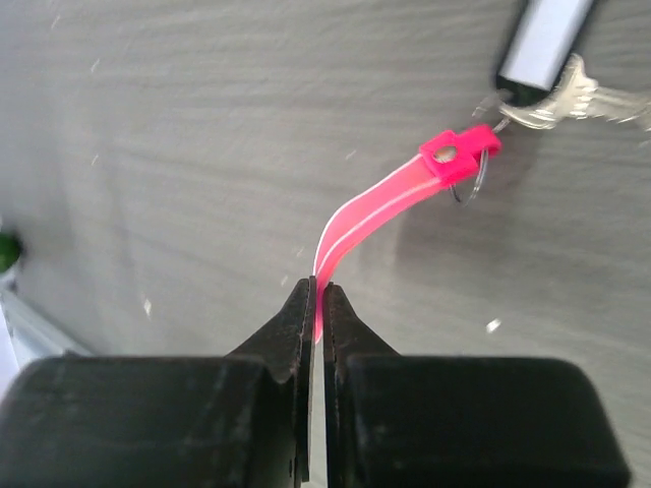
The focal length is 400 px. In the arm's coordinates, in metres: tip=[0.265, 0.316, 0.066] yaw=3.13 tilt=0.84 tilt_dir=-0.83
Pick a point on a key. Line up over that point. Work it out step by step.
Key: at (580, 99)
Spot straight below the gripper: (382, 258)
Error right in the picture ≈ 0.068 m
Error up in the picture ≈ 0.069 m
Picture right, in the arm's axes = (cos(yaw), sin(yaw)) = (cos(3.13), sin(3.13)) = (-1.000, 0.012)
Picture up, in the arm's axes = (-sin(yaw), cos(yaw)) = (-0.012, -1.000)
Move = error right · picture right + error up · picture up = 0.068 · (-1.000, 0.012) + 0.069 · (-0.012, -1.000) = (-0.069, -0.068) m
Goal = tip + move = (0.265, 0.316) + (-0.069, -0.068) = (0.196, 0.248) m
Distance to move = √((-0.069)² + (-0.068)²) = 0.097 m
Lined up before the move (within 0.02 m)? 0.097 ≥ 0.02, so no
